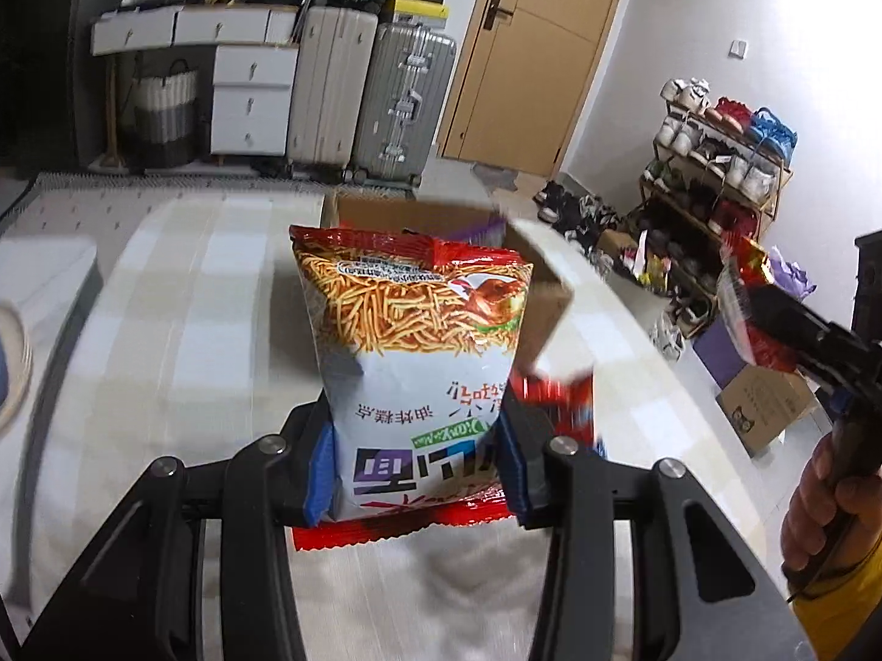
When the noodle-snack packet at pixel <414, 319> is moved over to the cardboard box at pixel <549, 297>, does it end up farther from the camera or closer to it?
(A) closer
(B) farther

B

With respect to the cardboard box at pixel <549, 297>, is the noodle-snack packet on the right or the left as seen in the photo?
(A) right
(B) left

B

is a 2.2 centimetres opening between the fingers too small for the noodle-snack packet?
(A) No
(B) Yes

B

